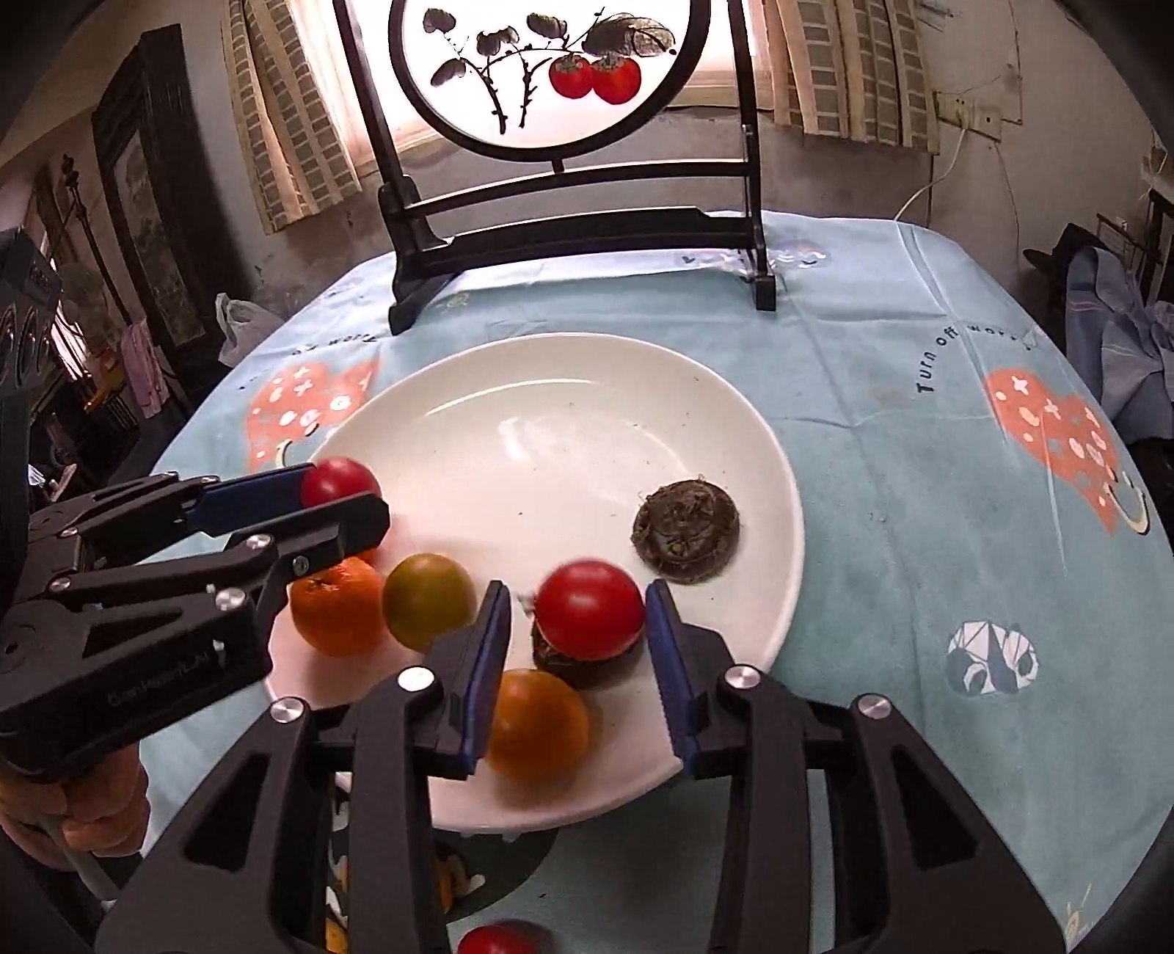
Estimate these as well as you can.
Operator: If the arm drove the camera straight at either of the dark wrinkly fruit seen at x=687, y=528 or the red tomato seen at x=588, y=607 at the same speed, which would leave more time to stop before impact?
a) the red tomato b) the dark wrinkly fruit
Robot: b) the dark wrinkly fruit
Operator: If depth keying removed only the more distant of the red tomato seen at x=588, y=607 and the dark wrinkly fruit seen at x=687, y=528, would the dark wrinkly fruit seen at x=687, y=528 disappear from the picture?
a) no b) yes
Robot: b) yes
